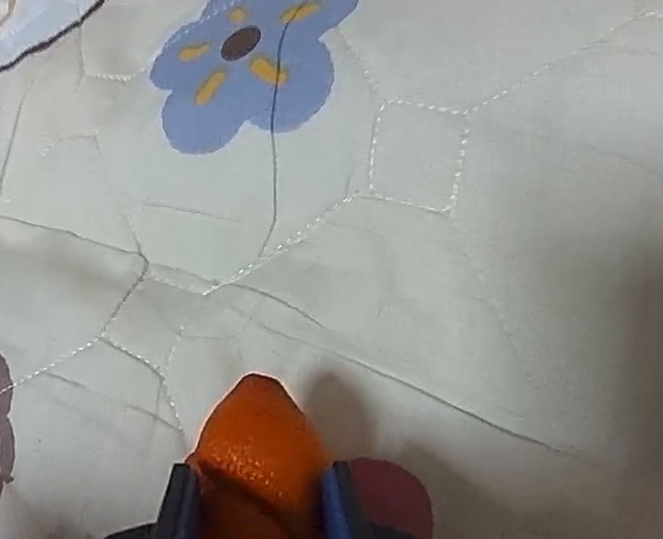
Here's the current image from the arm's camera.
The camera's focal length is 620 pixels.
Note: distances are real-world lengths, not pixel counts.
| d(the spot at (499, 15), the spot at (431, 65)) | 2.7 cm. |
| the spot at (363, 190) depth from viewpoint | 16.8 cm. |
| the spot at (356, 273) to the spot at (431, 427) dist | 4.5 cm. |
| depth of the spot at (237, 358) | 16.9 cm. |
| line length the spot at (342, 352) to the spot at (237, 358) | 3.0 cm. |
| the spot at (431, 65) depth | 16.9 cm. |
